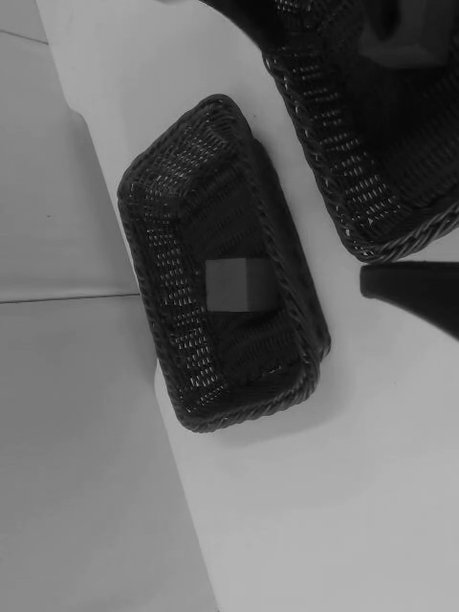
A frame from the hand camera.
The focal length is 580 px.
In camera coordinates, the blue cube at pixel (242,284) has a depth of 52.9 centimetres.
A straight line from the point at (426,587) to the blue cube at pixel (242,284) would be 29.9 centimetres long.
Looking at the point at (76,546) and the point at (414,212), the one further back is the point at (76,546).
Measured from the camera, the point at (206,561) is 68.6 centimetres away.
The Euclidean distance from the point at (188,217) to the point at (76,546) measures 36.0 centimetres.
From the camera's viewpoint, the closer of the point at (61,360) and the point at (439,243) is the point at (439,243).
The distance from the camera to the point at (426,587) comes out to 49.4 centimetres.
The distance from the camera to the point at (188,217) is 65.1 centimetres.
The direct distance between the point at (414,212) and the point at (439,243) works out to 3.2 centimetres.
